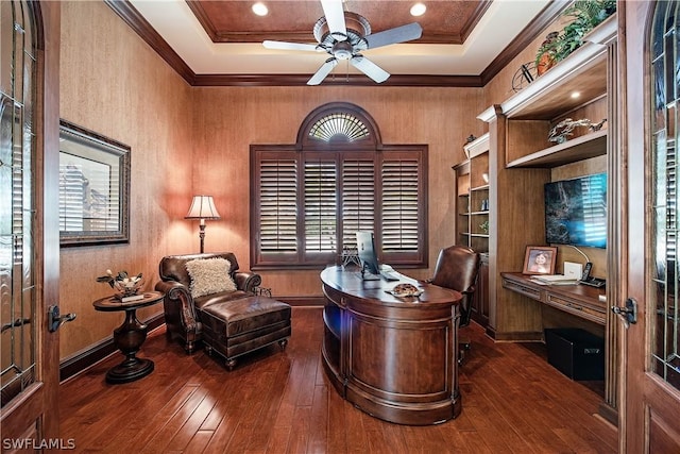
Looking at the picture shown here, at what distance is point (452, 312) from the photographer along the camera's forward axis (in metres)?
2.08

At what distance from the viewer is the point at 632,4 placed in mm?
1315

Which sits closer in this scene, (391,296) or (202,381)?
(391,296)

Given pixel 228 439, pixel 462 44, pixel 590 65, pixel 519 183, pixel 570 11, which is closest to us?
pixel 228 439

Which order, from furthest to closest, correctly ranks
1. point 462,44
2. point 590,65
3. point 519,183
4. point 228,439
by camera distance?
point 462,44 → point 519,183 → point 590,65 → point 228,439

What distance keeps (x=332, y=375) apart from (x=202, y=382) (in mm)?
1107

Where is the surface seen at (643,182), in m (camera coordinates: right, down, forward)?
(1.26, -0.19, 1.28)

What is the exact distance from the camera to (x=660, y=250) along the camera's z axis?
1.24 m

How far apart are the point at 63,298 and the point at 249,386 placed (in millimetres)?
1727

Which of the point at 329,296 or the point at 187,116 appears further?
the point at 187,116

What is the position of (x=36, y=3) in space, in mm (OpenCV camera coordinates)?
(-1097, -807, 1112)

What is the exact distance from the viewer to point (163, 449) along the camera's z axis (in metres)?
1.85

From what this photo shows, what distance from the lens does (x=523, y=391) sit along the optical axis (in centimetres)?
247

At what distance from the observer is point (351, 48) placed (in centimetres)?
279

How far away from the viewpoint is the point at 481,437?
6.37ft

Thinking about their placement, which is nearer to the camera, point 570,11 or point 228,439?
point 228,439

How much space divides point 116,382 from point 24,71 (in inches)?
97.7

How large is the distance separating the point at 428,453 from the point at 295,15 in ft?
14.9

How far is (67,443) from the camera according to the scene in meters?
1.87

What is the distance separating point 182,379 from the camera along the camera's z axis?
2672 mm

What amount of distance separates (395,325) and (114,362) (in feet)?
9.26

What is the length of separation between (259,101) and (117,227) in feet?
9.14

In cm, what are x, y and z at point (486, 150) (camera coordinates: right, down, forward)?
(185, -97, 390)
